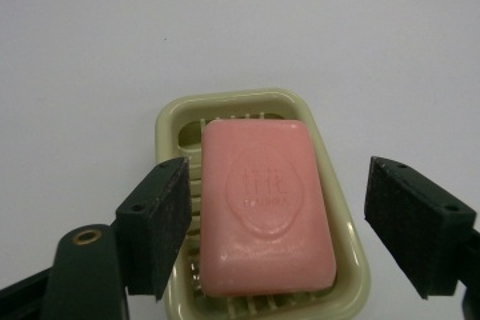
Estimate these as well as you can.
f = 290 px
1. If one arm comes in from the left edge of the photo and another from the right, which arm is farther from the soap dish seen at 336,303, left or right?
left
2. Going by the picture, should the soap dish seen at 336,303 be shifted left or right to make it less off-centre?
left
